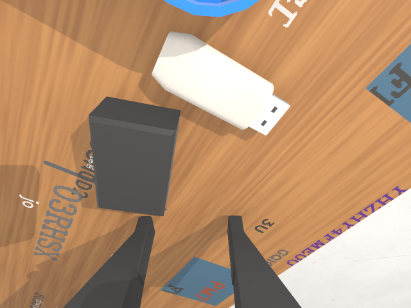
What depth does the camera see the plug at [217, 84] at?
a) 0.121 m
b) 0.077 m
b

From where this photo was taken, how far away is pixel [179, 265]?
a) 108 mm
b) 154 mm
b

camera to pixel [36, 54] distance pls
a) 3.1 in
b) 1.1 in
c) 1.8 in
a

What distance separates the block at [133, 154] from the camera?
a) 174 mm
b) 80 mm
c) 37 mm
b

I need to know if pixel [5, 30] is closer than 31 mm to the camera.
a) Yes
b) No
b

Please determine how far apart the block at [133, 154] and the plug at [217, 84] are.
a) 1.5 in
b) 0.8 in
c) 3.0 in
a

